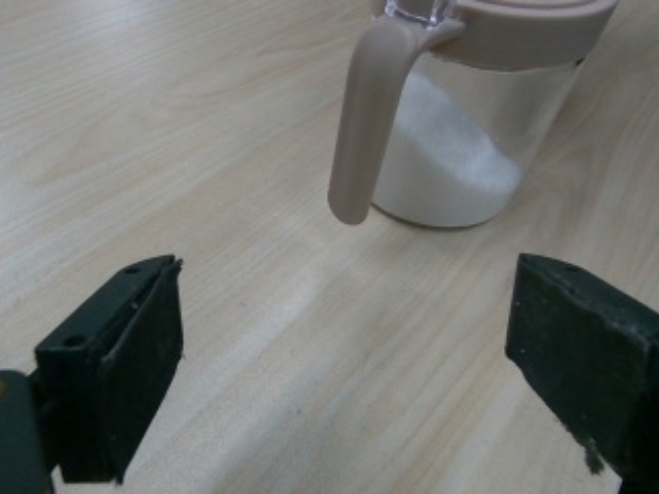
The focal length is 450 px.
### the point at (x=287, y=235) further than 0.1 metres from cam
yes

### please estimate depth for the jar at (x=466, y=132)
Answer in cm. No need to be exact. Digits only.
17

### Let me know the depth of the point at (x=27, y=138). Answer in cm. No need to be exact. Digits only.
22

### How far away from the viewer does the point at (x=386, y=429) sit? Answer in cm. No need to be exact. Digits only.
14

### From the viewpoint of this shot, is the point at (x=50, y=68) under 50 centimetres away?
yes

